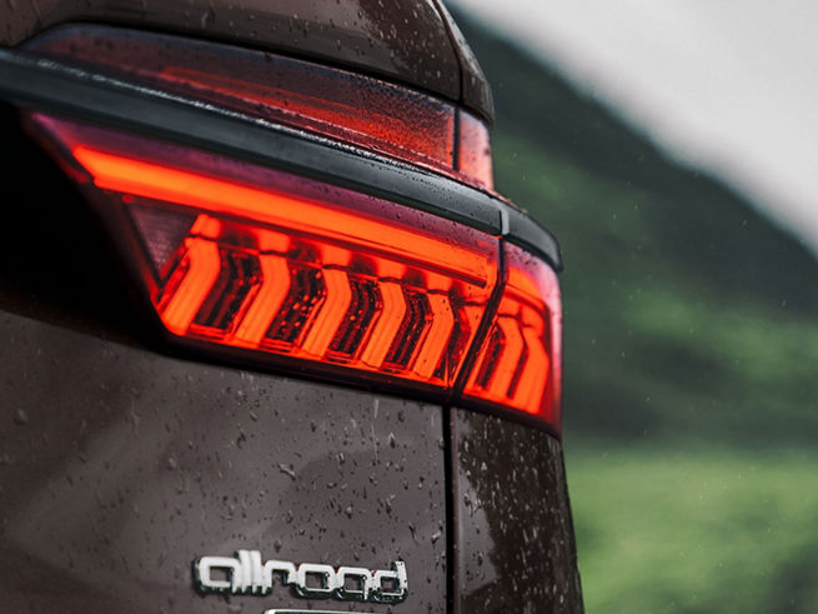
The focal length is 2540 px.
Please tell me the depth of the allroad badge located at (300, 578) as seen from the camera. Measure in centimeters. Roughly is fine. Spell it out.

One hundred sixty-four centimetres.

